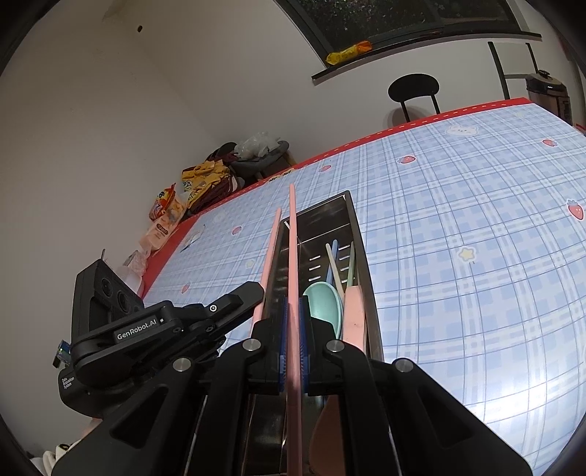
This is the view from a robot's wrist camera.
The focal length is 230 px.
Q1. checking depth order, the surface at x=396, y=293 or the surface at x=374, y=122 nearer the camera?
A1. The surface at x=396, y=293.

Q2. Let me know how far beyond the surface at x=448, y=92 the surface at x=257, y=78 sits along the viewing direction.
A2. 254 mm.

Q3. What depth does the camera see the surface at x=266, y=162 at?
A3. 1080 mm.

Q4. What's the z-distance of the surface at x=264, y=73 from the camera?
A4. 981 mm.

